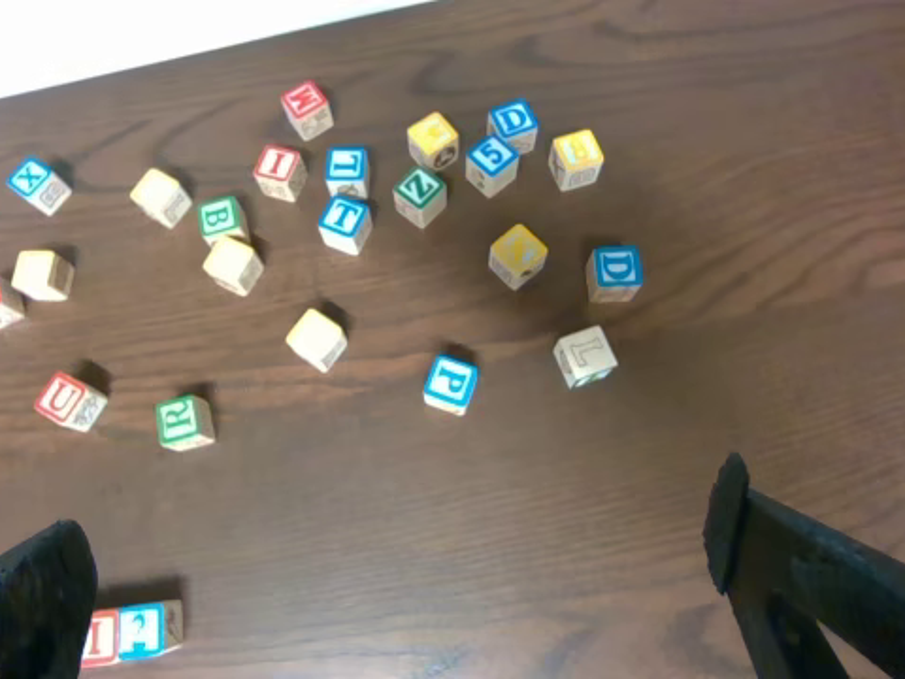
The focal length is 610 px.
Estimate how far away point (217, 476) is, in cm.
44.2
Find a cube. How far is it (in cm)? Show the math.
Pixel: (68, 404)
Opposite edges: (43, 388), (98, 418)
Apparent size = √((98 - 43)² + (418 - 388)²) = 63 px
Real size ≈ 4.3 cm
Distance = focal length × real size / apparent size = 610 × 4.3 / 63 = 41.6 cm
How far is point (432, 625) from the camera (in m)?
0.398
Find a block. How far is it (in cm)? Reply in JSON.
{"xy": [36, 182], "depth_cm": 50.3}
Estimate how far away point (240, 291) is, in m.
0.480
